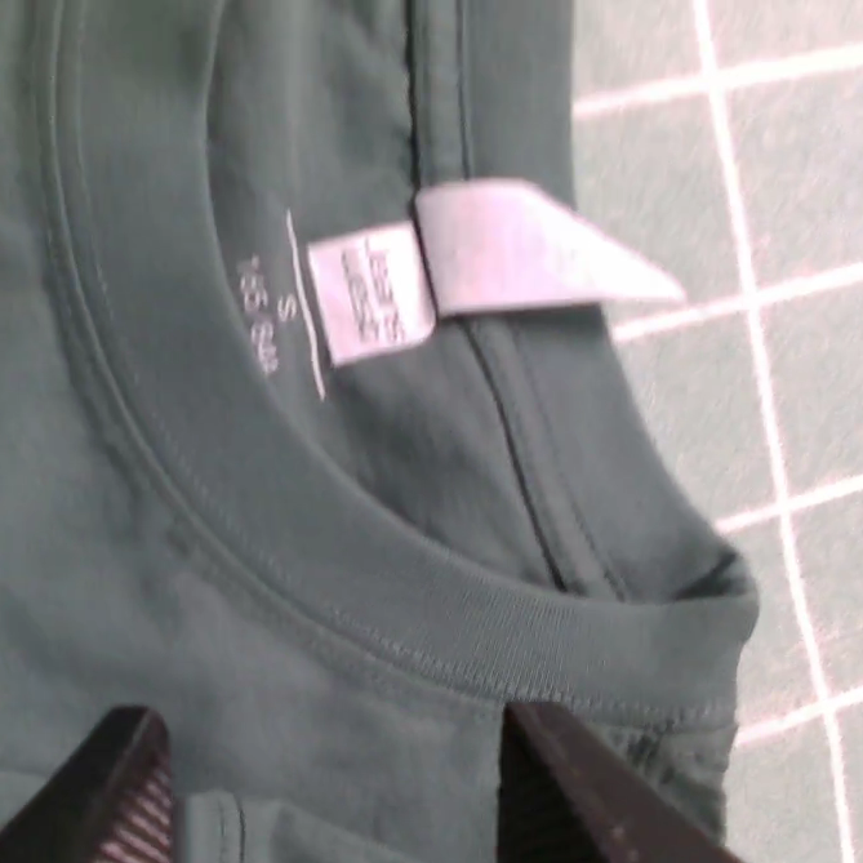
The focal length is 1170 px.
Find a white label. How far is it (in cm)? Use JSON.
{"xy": [376, 307], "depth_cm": 20.2}
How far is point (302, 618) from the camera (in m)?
0.202
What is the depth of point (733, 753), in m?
0.232
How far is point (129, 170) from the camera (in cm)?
18.9
